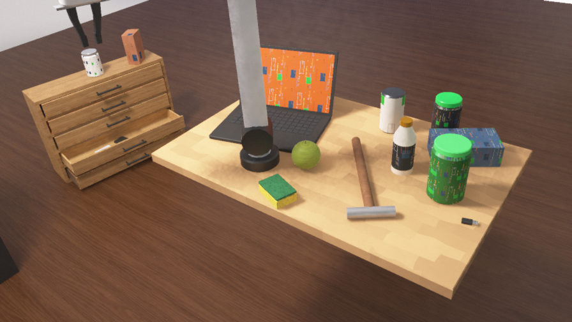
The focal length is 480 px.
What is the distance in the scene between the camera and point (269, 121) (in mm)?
1269

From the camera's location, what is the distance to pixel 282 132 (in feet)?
4.637

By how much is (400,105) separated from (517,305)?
104.8 cm

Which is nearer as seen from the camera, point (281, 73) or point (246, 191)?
point (246, 191)

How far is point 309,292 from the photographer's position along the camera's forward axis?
195.8cm

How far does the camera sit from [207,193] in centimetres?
253.4

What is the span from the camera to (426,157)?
1287mm

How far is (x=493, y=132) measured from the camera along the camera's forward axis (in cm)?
125.6

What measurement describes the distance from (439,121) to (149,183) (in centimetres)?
179.5

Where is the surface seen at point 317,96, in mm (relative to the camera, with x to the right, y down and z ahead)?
(98, -198, 1475)

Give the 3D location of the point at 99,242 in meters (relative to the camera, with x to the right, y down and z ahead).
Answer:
(-0.888, 0.388, 2.276)

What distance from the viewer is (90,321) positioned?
190.2cm

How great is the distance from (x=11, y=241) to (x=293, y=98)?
1690 mm

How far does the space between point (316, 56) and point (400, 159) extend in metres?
0.444

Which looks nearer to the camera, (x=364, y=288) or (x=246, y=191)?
(x=246, y=191)

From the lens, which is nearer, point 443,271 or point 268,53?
point 443,271

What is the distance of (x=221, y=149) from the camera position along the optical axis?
1381mm

